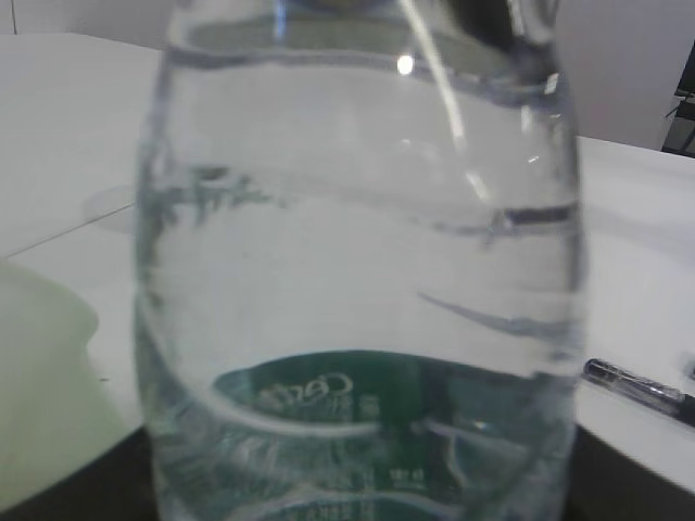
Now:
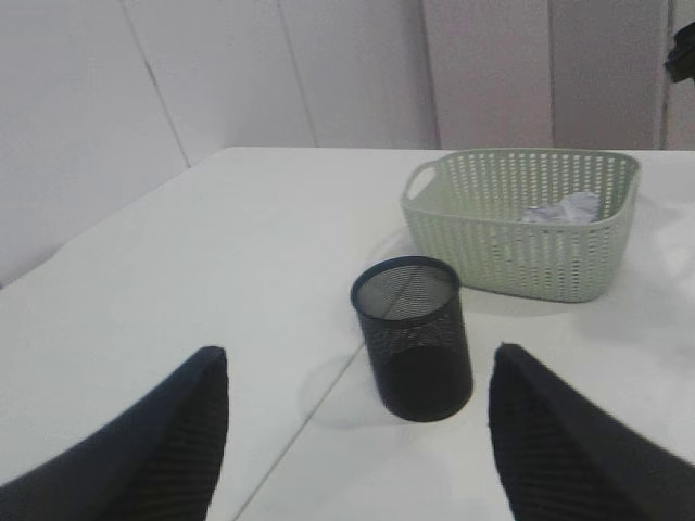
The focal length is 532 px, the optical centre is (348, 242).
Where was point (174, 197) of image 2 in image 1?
out of view
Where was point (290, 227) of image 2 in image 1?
[119, 71]
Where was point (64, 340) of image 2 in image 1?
out of view
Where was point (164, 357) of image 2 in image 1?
out of view
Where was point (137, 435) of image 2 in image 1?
on the gripper
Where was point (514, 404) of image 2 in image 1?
on the gripper
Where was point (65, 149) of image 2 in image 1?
out of view
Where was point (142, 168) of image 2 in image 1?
out of view
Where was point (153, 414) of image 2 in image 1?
on the gripper
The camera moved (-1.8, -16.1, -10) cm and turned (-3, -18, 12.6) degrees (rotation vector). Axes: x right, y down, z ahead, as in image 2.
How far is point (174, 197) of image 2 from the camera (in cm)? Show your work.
In image 1: out of view, so can't triangulate
Depth by eye: about 92.9 cm
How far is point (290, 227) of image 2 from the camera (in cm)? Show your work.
In image 1: (119, 71)
Lens distortion: small
With the camera's turn undone = (119, 71) rotated by (3, 18, -12.6) degrees = (264, 89)
Parallax in y = 89 - 227 = -138 px
Pixels from centre = 89 - 242 = -153 px
Depth = (focal length * move down - pixels from centre * move ahead) / parallax = (532 * (-16.1) - (-153) * (-10)) / (-138) = (-8565.2 - 1530) / (-138) = -10095.2 / (-138) = 73.2 cm
